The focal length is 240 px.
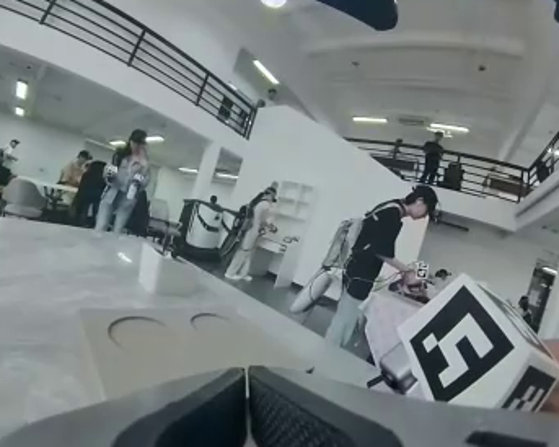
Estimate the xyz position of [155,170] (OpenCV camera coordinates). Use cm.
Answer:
(-423.0, -190.6, 772.7)

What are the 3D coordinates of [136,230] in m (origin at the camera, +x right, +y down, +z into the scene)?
(-1.748, 0.074, 2.678)

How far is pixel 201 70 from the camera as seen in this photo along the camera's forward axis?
13.444 feet

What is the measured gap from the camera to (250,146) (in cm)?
521.1

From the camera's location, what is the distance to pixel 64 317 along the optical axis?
9.54 inches

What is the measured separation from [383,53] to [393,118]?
2365mm

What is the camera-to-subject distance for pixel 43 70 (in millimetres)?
2452

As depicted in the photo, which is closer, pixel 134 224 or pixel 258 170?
pixel 134 224

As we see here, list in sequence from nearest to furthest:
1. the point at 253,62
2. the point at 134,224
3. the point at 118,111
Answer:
the point at 134,224, the point at 118,111, the point at 253,62

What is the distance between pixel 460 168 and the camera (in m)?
4.887

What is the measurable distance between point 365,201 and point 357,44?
389.5 cm

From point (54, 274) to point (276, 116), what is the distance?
5216 millimetres

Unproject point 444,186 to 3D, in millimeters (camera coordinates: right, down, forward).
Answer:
(3600, -824, 5003)

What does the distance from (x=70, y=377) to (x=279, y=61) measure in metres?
6.796

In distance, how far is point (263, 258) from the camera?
4376 mm

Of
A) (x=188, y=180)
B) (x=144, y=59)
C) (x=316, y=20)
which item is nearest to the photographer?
(x=144, y=59)

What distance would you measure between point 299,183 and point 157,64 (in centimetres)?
323.4

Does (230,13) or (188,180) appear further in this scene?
(188,180)

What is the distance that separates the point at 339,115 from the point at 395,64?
3020 mm

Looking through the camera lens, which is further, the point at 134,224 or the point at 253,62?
the point at 253,62

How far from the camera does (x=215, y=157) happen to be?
15.433 feet

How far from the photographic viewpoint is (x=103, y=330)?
0.199 metres

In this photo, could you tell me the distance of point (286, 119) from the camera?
485.1 cm
